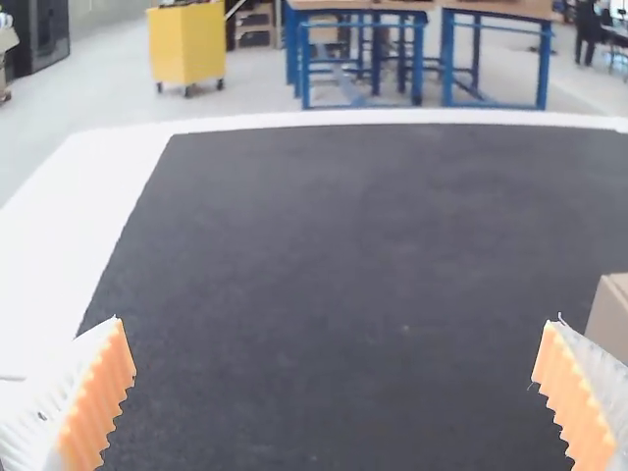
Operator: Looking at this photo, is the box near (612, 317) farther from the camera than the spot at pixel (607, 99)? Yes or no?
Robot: No.
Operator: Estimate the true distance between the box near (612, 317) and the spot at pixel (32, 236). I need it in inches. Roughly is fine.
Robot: Around 25 inches.
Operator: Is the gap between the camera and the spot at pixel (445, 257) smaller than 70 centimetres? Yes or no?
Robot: Yes.
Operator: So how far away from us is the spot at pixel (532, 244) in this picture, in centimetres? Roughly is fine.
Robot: Around 58 centimetres.
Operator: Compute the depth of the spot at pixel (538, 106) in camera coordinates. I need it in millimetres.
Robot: Around 3296 millimetres.
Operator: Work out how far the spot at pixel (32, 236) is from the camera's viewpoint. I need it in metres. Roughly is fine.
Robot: Around 0.59 metres.
